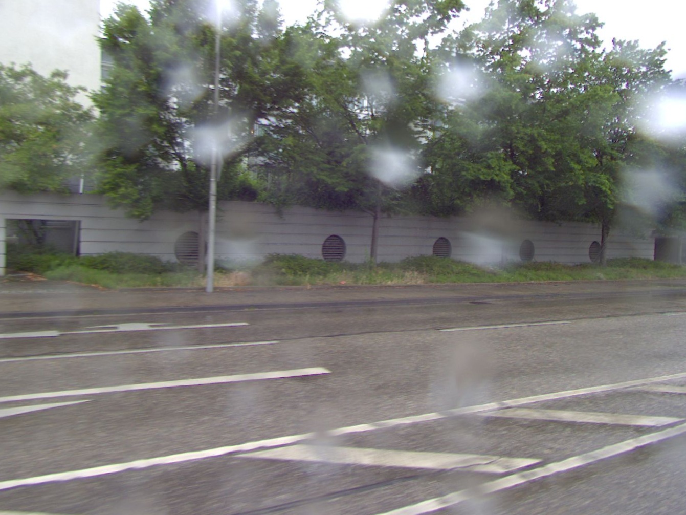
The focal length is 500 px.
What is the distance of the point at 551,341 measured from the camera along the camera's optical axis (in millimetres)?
7808

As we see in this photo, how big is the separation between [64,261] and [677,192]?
26363mm

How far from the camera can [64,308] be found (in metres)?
8.81

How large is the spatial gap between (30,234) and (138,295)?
5.09 meters

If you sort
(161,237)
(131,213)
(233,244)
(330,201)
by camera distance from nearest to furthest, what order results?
(131,213) < (161,237) < (233,244) < (330,201)

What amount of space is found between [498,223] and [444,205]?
3.21 m

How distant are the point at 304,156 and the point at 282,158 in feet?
2.20

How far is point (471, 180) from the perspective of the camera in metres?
16.6

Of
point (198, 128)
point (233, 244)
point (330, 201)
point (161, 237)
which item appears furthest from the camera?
point (330, 201)

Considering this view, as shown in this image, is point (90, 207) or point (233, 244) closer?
point (90, 207)

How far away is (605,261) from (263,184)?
598 inches

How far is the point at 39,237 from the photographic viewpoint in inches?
564

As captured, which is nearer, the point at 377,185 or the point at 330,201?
the point at 377,185

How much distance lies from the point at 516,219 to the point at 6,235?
19.5m

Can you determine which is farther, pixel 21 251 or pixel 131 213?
pixel 21 251

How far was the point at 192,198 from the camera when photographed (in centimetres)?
1300

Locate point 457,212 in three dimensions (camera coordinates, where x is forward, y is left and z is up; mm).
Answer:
(20516, -4577, 1749)

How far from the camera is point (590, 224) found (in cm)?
2537

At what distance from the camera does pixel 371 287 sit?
526 inches

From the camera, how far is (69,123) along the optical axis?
42.0 ft

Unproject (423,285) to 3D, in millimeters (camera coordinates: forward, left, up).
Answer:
(14468, -2274, -763)

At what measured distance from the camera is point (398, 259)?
17460 mm

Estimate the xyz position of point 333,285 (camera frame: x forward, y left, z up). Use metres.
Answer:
(13.49, 0.28, -0.73)
